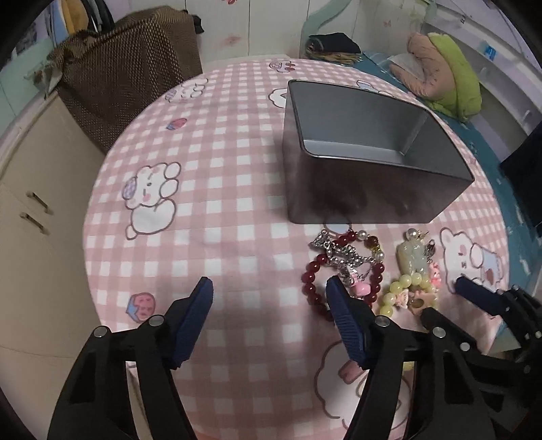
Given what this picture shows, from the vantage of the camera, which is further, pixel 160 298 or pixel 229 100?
pixel 229 100

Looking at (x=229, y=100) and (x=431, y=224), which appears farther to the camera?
(x=229, y=100)

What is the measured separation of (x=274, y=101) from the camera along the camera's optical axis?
23.5cm

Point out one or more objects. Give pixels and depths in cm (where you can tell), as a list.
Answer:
- silver chain [342,253]
- red bead bracelet [313,270]
- table [220,210]: 15.8 cm

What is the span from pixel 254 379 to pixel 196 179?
0.532 ft

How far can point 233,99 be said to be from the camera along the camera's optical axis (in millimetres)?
235

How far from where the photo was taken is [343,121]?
0.174 meters

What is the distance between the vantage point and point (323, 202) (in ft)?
0.440

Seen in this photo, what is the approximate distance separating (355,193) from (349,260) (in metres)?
0.049

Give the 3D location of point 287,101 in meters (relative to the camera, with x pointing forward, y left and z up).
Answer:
(0.137, -0.011, 0.094)

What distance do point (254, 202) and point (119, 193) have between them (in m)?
0.136

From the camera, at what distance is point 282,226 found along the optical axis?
0.154m

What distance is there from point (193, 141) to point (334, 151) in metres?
0.145

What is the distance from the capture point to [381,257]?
0.462 feet

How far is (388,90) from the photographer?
0.290 meters

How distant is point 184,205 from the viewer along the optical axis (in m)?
0.159

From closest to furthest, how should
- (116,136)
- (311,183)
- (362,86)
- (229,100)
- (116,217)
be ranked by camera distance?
(311,183) < (116,217) < (229,100) < (362,86) < (116,136)

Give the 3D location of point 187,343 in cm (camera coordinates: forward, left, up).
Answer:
(7.2, 3.5, -4.8)
